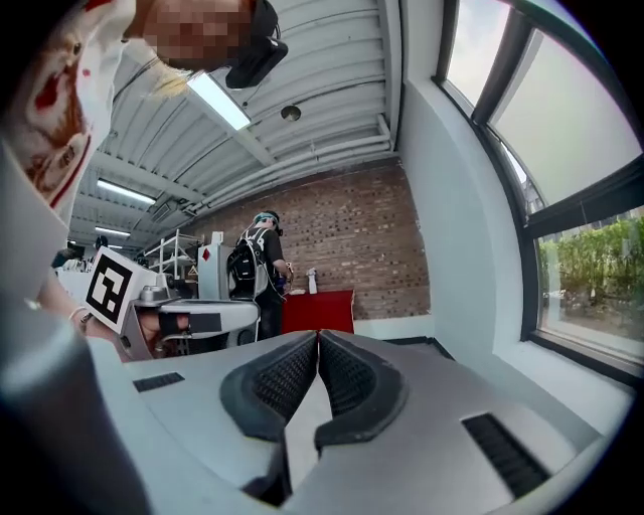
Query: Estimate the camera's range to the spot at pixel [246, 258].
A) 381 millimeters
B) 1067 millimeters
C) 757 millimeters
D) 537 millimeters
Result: B)
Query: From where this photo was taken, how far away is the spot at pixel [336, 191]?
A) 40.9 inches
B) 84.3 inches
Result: B)
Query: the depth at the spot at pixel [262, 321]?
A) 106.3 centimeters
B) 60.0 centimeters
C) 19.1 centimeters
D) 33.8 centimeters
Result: A)
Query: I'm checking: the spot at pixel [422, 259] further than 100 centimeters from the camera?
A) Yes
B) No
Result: A)
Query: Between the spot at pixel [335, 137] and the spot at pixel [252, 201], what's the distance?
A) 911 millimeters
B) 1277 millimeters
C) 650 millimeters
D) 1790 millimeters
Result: D)
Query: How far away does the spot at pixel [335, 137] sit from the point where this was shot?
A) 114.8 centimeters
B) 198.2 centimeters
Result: B)
